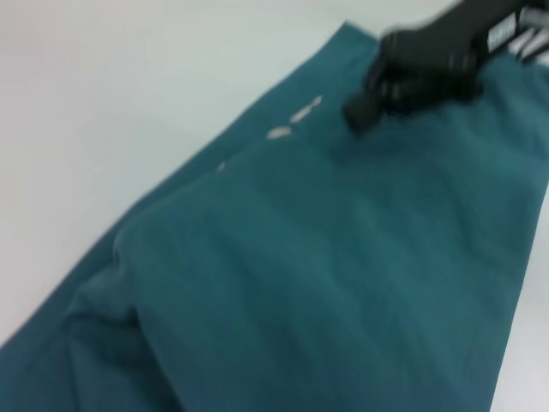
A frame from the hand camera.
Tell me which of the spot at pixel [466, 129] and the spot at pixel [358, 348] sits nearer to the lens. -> the spot at pixel [358, 348]
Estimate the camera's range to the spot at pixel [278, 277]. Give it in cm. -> 29.7cm
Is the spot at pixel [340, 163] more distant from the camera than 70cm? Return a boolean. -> false
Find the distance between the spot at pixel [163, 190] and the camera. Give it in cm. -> 36.7cm
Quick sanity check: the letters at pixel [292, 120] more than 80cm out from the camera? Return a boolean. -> false
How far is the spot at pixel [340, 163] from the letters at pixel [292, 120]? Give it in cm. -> 6.6cm
